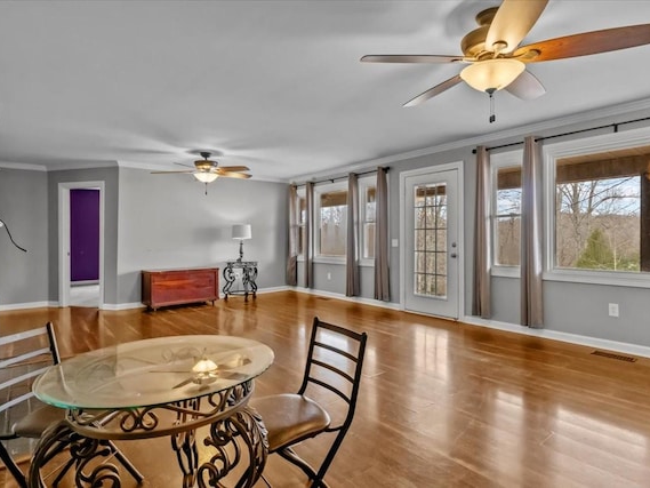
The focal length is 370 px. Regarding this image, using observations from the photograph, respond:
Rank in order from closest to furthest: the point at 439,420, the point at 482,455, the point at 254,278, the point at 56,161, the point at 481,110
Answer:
the point at 482,455 < the point at 439,420 < the point at 481,110 < the point at 56,161 < the point at 254,278

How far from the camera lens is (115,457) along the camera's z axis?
1.98 metres

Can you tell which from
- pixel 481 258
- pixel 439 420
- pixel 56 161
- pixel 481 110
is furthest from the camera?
pixel 56 161

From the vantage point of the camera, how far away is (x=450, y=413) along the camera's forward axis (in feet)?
8.07

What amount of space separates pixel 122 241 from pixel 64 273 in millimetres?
1307

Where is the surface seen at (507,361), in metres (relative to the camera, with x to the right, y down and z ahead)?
(1.73, 1.11, 3.43)

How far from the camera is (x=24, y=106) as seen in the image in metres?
3.66

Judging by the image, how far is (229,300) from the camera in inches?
278

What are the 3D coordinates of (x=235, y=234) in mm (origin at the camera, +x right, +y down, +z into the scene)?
(-1678, -171, 6993)

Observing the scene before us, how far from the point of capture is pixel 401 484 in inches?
69.6

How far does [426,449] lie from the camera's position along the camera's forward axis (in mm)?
2044

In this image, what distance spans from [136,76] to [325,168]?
4.23 meters

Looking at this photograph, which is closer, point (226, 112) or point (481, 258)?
point (226, 112)

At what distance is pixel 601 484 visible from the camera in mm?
1726

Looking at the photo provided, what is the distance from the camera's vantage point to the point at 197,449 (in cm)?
197

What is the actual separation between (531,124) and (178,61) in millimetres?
3781

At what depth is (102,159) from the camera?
6009 millimetres

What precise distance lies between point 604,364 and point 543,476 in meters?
2.14

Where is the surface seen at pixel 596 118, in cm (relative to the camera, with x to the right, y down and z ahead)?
(285, -132, 378)

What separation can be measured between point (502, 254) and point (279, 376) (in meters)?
3.23

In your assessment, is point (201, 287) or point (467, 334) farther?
point (201, 287)

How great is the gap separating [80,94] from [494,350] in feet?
15.2

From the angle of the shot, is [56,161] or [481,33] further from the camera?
[56,161]
